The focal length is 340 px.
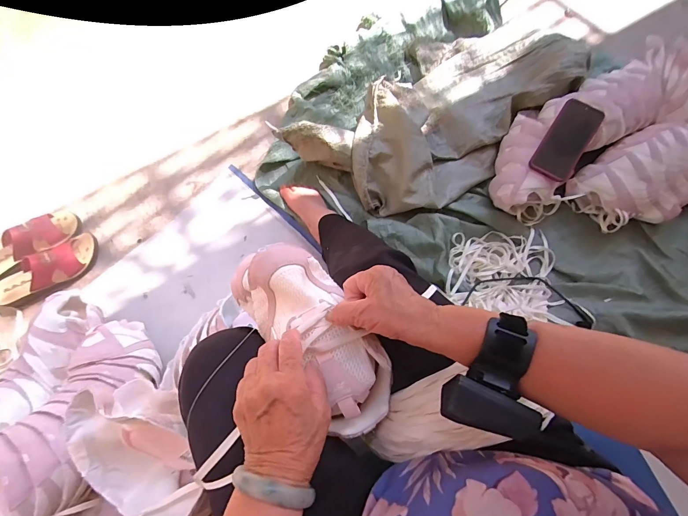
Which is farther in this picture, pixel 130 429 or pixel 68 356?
pixel 68 356

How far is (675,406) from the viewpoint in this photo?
220mm

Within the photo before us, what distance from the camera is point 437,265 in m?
0.741

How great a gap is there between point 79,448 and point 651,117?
4.062 feet

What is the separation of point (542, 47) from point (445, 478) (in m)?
0.969

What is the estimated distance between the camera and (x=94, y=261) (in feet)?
2.561

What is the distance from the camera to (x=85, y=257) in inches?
30.32

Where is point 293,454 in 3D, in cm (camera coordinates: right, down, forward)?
(-3.9, 15.0, 25.9)

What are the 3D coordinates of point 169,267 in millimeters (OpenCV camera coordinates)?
(-404, 22, 780)

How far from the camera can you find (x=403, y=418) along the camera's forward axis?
353 millimetres

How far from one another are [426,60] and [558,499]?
38.34 inches

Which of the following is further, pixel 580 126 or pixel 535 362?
pixel 580 126

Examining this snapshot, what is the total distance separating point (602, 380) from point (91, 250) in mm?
946

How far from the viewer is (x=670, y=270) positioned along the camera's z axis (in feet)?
2.610

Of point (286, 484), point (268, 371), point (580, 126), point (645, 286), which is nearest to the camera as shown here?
point (286, 484)

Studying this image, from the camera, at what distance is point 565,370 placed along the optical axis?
0.817 feet

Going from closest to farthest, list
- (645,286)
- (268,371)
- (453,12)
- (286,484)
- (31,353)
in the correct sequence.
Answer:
(286,484) < (268,371) < (31,353) < (645,286) < (453,12)

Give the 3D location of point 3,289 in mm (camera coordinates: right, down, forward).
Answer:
(-745, 70, 738)

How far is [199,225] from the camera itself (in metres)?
0.812

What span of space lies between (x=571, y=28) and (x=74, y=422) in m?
1.460

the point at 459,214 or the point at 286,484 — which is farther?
the point at 459,214

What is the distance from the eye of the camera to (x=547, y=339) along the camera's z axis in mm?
257

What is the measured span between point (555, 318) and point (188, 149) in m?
0.975
